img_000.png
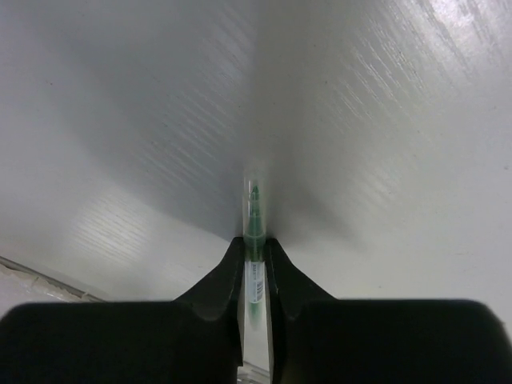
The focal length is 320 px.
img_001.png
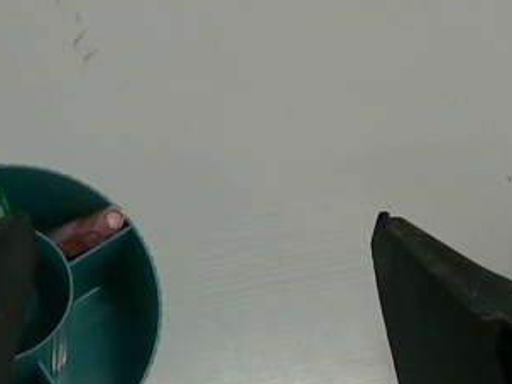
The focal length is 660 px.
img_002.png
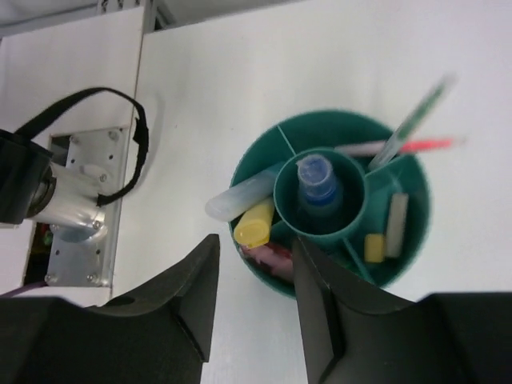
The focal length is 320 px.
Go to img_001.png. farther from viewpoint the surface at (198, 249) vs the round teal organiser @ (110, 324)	The surface at (198, 249)
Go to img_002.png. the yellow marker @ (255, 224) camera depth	21 cm
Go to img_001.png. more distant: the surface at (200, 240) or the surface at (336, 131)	The surface at (336, 131)
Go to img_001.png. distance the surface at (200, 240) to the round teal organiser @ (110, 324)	9 cm
